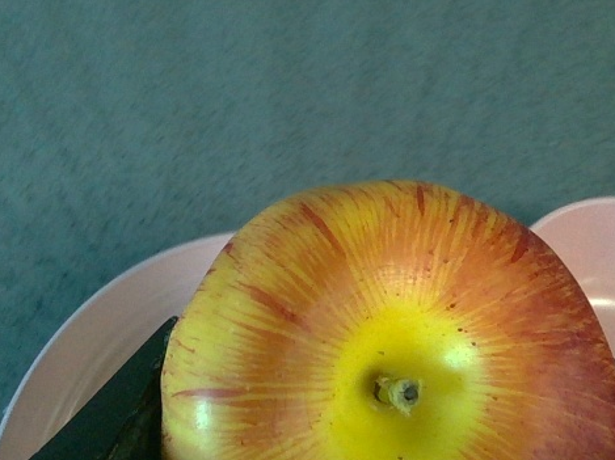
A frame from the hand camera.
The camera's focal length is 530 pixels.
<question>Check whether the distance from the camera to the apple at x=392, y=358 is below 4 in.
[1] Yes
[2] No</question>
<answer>[1] Yes</answer>
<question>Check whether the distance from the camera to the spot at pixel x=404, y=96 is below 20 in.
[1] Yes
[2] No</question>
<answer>[1] Yes</answer>
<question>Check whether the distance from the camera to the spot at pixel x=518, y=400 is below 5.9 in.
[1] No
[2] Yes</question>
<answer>[2] Yes</answer>
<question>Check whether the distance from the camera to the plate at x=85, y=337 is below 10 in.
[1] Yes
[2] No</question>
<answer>[1] Yes</answer>
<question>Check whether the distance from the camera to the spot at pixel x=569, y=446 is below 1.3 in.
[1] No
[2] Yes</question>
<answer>[1] No</answer>
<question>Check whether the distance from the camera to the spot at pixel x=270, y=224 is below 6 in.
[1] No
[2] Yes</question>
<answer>[2] Yes</answer>
